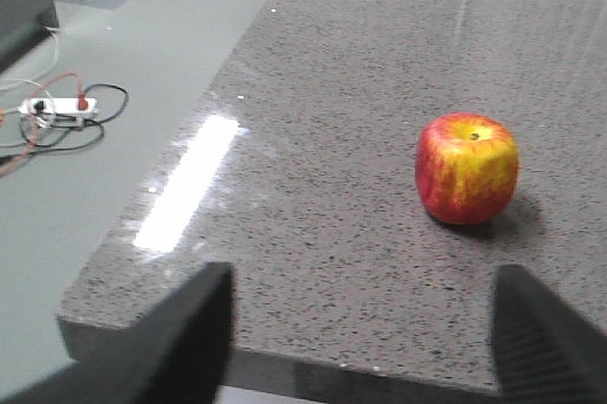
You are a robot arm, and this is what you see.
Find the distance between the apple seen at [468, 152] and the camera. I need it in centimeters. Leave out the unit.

37.0

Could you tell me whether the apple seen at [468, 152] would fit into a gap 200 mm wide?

yep

